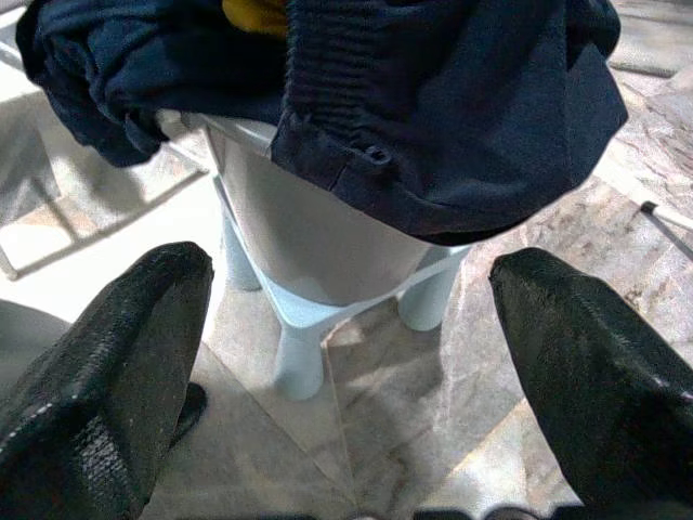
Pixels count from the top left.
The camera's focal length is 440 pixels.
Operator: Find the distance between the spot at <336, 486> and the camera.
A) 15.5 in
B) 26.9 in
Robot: B
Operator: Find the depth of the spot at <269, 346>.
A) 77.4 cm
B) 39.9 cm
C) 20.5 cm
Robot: A
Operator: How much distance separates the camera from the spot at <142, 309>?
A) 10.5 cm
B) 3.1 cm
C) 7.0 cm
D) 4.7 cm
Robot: C
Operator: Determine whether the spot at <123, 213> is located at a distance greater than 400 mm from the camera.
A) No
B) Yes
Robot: B
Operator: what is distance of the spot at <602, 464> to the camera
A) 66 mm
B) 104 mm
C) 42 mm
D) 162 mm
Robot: A
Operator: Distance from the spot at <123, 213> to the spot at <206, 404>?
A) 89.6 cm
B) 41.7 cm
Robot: B
